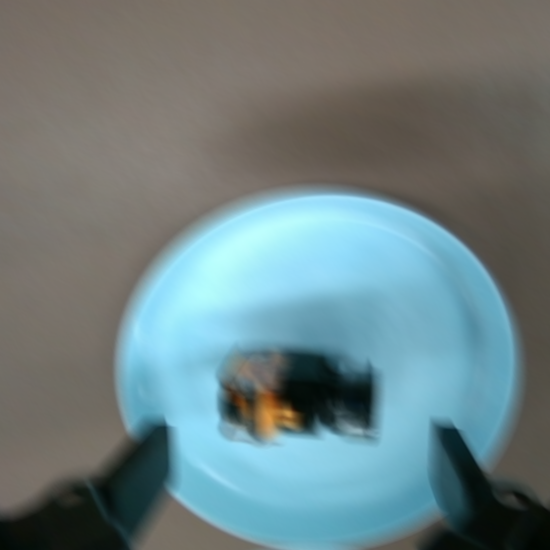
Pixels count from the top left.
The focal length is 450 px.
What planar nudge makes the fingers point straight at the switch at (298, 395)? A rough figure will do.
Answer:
left by 3mm / up by 12mm
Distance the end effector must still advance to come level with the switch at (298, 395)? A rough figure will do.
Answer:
approx. 23mm
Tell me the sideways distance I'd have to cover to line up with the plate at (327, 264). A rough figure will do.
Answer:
right by 9mm
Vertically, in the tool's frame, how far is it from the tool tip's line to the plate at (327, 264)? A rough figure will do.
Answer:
up by 66mm
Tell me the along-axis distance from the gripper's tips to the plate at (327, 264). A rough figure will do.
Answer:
approx. 47mm
